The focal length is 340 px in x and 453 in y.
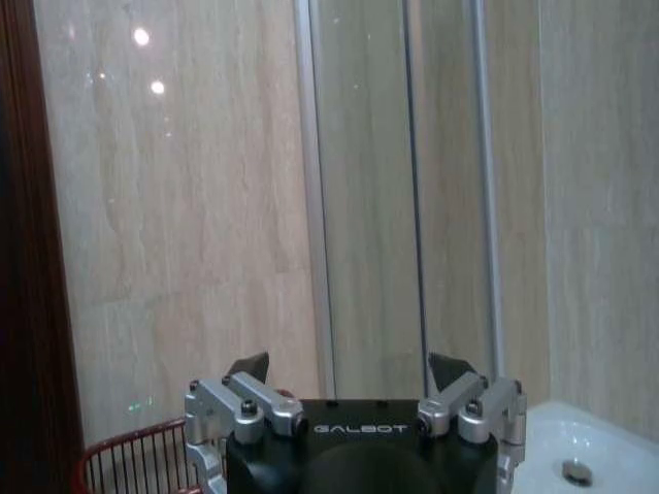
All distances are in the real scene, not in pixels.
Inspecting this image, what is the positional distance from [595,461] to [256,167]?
118.6cm

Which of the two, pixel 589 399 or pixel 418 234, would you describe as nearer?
pixel 418 234

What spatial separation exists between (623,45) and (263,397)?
4.181 ft

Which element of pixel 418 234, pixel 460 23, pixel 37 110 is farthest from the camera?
pixel 37 110

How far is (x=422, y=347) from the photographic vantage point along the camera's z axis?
1.672ft

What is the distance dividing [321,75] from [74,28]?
1.647ft

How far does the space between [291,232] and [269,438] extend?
0.71 metres

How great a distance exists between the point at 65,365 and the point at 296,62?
693 millimetres

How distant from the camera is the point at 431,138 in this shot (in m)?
0.47

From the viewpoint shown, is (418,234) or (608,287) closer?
(418,234)

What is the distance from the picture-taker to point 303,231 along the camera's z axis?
842mm

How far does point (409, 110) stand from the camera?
0.49m

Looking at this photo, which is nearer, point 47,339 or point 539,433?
point 47,339

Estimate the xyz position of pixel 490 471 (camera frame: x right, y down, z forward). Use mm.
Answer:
(58, 61, 119)

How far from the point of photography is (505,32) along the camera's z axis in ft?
3.61

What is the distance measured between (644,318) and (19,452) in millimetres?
1538

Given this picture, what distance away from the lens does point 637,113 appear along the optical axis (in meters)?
0.93

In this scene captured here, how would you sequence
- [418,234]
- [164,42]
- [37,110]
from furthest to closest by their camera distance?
[164,42] → [37,110] → [418,234]

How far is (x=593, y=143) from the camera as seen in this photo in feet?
3.41

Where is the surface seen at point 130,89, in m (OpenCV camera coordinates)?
(-0.413, -0.245, 0.692)

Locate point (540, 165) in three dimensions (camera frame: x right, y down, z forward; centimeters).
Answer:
(75.1, -21.8, 118.1)

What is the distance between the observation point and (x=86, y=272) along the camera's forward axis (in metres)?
0.67

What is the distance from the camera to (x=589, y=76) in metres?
1.03
